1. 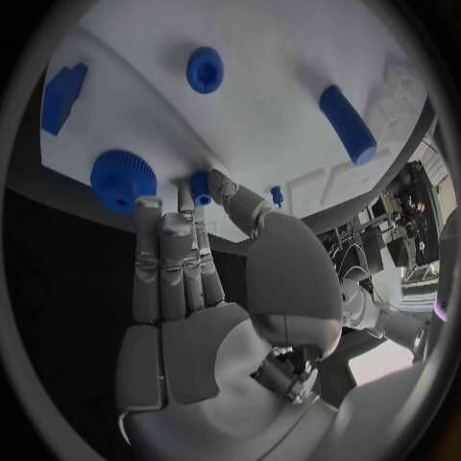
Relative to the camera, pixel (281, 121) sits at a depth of 70 millimeters.
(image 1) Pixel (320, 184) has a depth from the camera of 148 millimeters.
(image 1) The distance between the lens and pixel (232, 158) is 96 millimeters.
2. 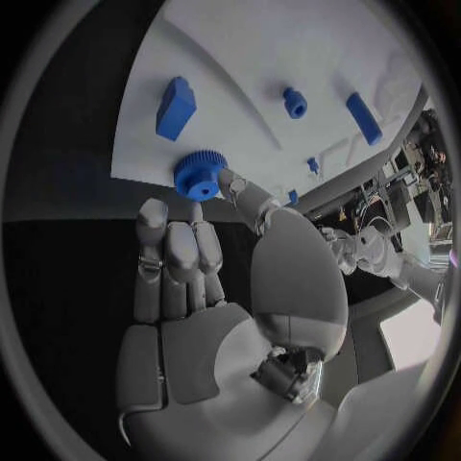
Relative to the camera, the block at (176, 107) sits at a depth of 46 millimeters.
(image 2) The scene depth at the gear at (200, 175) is 117 millimeters.
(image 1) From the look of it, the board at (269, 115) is 66 millimeters from the camera.
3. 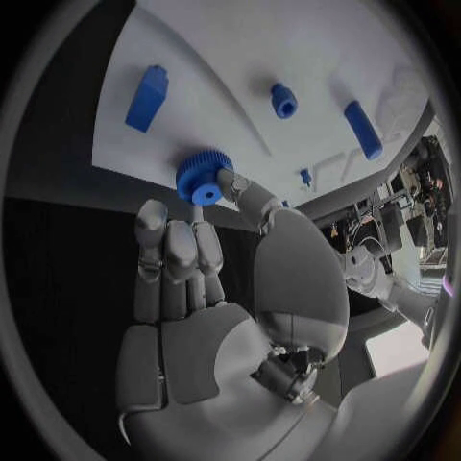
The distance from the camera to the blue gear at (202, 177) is 117 millimeters.
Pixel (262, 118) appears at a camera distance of 76 millimeters.
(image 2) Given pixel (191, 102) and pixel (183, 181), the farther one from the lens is pixel (183, 181).
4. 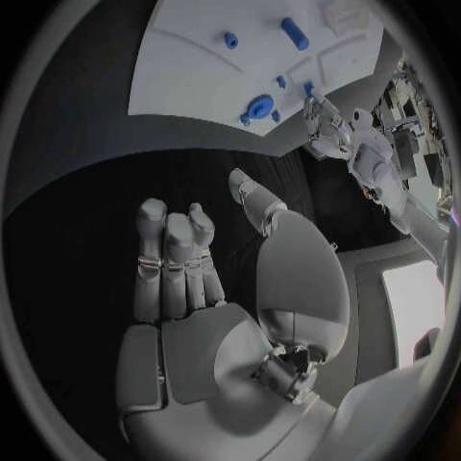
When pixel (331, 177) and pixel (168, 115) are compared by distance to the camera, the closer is pixel (168, 115).
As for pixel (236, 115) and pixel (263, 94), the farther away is pixel (236, 115).
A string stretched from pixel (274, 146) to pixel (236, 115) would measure 380 millimeters.
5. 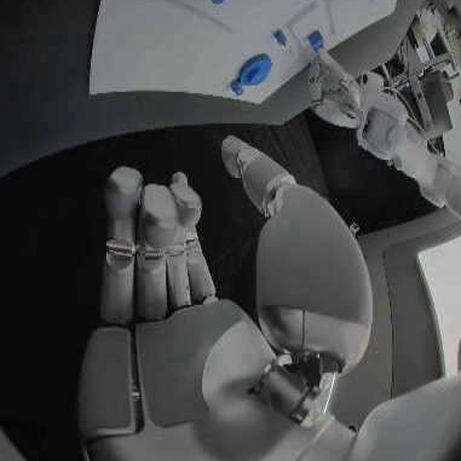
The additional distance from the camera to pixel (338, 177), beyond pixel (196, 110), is 2317 millimeters.
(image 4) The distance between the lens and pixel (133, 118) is 141 millimeters.
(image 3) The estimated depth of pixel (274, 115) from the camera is 74 millimeters.
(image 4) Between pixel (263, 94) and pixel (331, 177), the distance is 2849 millimeters.
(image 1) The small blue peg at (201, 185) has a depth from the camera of 109 millimeters.
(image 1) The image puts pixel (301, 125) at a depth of 71 millimeters.
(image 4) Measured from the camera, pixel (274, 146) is 542 millimeters away.
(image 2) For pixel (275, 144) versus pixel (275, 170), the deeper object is pixel (275, 170).
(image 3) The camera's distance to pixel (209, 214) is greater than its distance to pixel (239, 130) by 170 millimeters.
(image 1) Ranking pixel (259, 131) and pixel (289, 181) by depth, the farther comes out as pixel (289, 181).
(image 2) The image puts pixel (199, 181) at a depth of 116 millimeters.
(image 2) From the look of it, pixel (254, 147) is 123 millimeters from the camera.
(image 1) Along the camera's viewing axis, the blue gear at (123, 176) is 77 millimeters out.
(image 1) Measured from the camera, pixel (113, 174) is 72 millimeters away.
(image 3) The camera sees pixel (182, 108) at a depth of 69 millimeters.
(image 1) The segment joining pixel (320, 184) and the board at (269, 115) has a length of 132 millimeters.
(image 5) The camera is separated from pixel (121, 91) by 143 millimeters.
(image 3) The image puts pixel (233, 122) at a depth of 88 millimeters.
